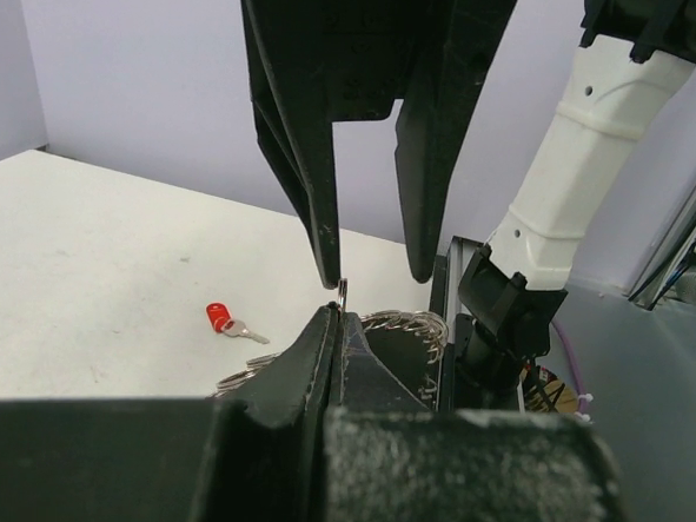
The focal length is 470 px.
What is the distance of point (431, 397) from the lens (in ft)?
1.51

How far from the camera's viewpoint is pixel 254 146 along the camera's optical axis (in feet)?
2.46

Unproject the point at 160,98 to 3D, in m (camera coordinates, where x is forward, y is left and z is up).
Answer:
(0.747, 0.301, 0.261)

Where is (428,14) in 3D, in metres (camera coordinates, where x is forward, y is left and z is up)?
(0.147, -0.025, 0.078)

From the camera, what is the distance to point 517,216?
15.27 inches

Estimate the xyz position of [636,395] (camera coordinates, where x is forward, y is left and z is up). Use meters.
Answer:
(0.519, -0.331, -0.154)

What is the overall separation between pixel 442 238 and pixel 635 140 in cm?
43.7

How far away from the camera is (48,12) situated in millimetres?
718

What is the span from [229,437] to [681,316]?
82.2 centimetres

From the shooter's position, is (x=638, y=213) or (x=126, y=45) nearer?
(x=638, y=213)

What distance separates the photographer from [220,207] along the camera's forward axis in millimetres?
727

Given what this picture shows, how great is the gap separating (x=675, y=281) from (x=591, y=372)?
0.829 ft

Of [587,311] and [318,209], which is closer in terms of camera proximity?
[318,209]

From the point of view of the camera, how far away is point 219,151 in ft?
2.52

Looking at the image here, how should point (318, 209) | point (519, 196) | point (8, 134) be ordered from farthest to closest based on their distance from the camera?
point (8, 134)
point (519, 196)
point (318, 209)

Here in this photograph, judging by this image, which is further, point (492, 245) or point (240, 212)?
point (240, 212)

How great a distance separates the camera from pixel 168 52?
706mm

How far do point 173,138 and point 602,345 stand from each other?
0.72m

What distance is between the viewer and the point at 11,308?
47.8 centimetres

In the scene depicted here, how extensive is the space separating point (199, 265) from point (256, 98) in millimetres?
447

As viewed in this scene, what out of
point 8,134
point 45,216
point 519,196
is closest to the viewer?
point 519,196

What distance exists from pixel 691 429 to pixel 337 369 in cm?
56.5

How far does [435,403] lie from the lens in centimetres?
45.7
